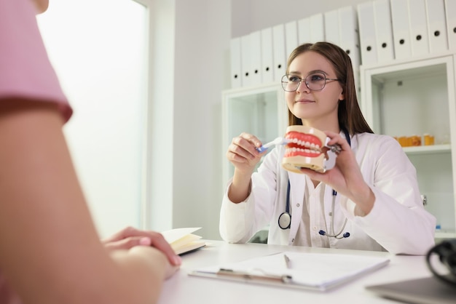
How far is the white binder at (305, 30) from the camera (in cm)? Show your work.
Opposite edges: (303, 18), (304, 43)
Real size: about 17.2 cm
Size in pixels = sqrt((304 - 303)^2 + (43 - 18)^2) = 25 px
Focal length: about 380 px
Depth = focal length * real size / size in pixels = 380 * 17.2 / 25 = 261.4 cm
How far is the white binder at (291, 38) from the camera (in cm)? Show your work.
Opposite edges: (286, 23), (287, 60)
Real size: about 26.5 cm
Size in pixels = sqrt((287 - 286)^2 + (60 - 23)^2) = 37 px
Depth = focal length * real size / size in pixels = 380 * 26.5 / 37 = 272.2 cm
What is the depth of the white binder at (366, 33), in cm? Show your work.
Opposite edges: (364, 2), (369, 64)
Real size: about 38.5 cm
Size in pixels = sqrt((369 - 364)^2 + (64 - 2)^2) = 62 px
Depth = focal length * real size / size in pixels = 380 * 38.5 / 62 = 236.0 cm
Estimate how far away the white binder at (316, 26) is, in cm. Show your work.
Opposite edges: (316, 14), (317, 41)
Real size: about 18.6 cm
Size in pixels = sqrt((317 - 316)^2 + (41 - 14)^2) = 27 px
Depth = focal length * real size / size in pixels = 380 * 18.6 / 27 = 261.8 cm
